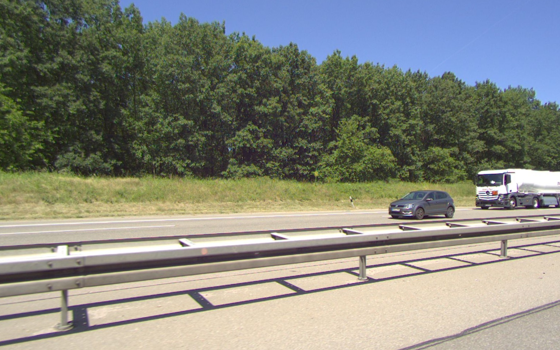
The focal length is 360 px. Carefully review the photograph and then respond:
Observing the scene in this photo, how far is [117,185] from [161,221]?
1034 cm

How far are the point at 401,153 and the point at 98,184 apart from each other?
1746 inches

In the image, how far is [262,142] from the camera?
4002 centimetres

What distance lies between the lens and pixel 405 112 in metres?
56.8

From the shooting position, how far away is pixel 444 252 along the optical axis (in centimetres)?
772

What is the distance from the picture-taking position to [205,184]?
2720cm

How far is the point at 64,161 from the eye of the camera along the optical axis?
30.0 m

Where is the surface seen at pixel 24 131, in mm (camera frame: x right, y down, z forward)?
(-20436, -3324, 28194)

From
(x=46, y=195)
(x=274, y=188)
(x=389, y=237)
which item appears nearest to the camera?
(x=389, y=237)

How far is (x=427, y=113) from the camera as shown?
216ft

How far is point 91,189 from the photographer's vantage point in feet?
73.5

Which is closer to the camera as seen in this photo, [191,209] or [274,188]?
[191,209]

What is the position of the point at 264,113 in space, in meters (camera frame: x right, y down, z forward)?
(-1.95, -7.47, 45.50)

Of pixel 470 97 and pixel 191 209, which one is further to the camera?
pixel 470 97

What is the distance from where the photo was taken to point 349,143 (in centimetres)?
4502

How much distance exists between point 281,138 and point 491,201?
26415 millimetres

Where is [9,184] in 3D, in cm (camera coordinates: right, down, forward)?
(-1592, 55, 2066)

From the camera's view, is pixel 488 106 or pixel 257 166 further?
pixel 488 106

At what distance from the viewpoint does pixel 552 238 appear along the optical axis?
10.1m

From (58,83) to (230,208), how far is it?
18.8 meters

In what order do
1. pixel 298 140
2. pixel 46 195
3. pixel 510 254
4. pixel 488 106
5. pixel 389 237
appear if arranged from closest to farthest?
1. pixel 389 237
2. pixel 510 254
3. pixel 46 195
4. pixel 298 140
5. pixel 488 106

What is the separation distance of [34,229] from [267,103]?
29.6 metres

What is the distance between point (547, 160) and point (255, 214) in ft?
269
